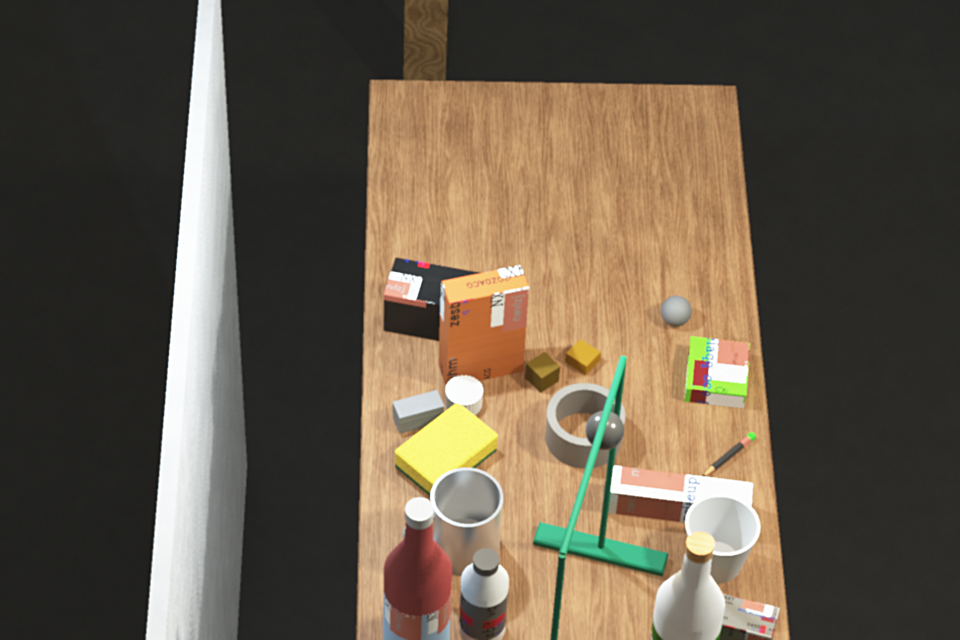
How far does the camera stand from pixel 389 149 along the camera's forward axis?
3632 millimetres

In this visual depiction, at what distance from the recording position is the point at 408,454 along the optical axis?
3266 mm

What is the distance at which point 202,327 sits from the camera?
3.366m

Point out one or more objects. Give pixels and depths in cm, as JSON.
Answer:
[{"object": "block", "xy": [417, 411], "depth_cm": 330.9}, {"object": "pencil", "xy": [730, 453], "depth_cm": 331.2}]

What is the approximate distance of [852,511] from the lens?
4.405 metres

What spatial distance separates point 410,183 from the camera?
359.3cm

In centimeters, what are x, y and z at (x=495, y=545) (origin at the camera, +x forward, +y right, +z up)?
(318.0, 1.8, -26.7)

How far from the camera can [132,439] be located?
445.0cm

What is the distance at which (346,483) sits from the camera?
4407 millimetres

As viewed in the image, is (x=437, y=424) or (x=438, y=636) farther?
(x=437, y=424)

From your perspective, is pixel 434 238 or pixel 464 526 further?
pixel 434 238

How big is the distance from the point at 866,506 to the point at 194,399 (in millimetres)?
1536

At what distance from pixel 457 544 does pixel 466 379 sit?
0.278 meters

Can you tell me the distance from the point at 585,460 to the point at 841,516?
121.1 centimetres

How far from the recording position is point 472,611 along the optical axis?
3081 millimetres

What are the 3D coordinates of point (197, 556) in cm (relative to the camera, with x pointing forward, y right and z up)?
(333.5, -35.1, -29.4)

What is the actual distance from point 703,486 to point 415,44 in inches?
69.84
